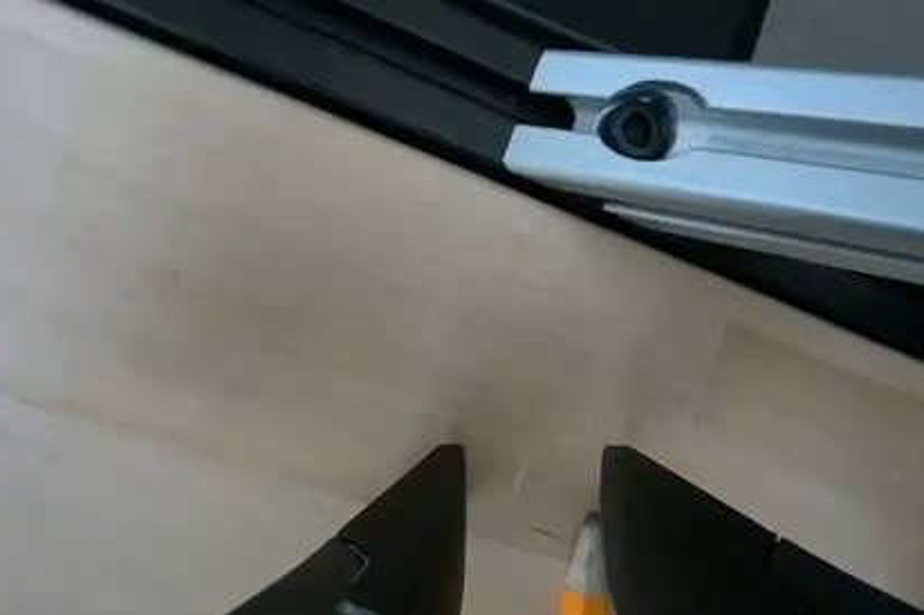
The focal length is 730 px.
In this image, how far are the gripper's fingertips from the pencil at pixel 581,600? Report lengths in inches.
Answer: 0.9 in
